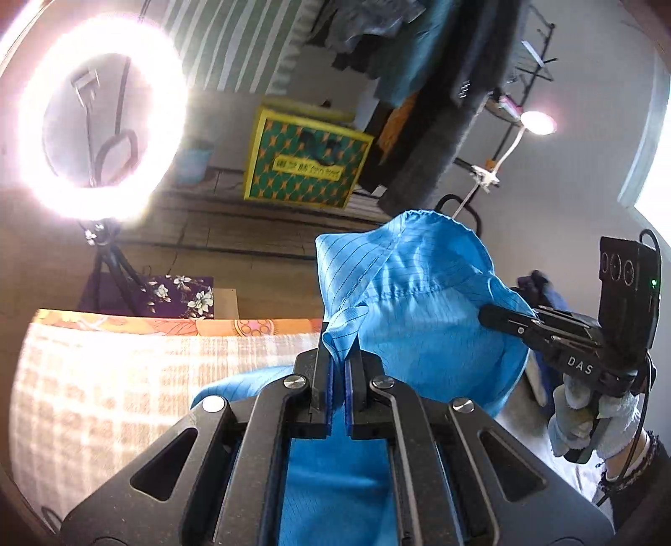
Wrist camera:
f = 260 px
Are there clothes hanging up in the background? Yes, on a rack.
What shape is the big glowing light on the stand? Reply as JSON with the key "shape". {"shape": "ring"}
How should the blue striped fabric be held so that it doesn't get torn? Grip it gently, without yanking.
What depth does the camera see point [500, 376] at (centimetres)? 14.0cm
Which is closest to the camera between the spot at [180, 294] and point [524, 174]? the spot at [180, 294]
